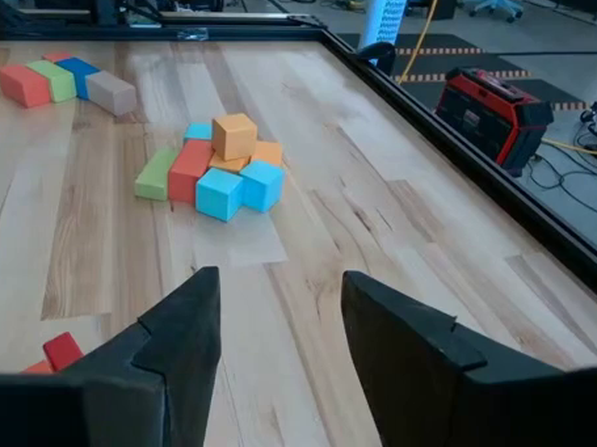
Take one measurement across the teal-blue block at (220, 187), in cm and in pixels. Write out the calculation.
Actual span ≈ 3.8 cm
Opposite edges: (211, 215), (226, 171)
Span in the image = sqrt((226 - 211)^2 + (215 - 171)^2) = 46 px
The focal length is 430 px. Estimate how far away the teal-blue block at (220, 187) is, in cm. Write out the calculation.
Depth = focal length * actual span / span in the image = 430 * 3.8 / 46 = 35.5 cm
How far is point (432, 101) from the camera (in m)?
2.65
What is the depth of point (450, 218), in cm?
38.8
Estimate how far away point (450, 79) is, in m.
2.11
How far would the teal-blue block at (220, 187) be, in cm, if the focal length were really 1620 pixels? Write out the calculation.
Depth = focal length * actual span / span in the image = 1620 * 3.8 / 46 = 133.8 cm
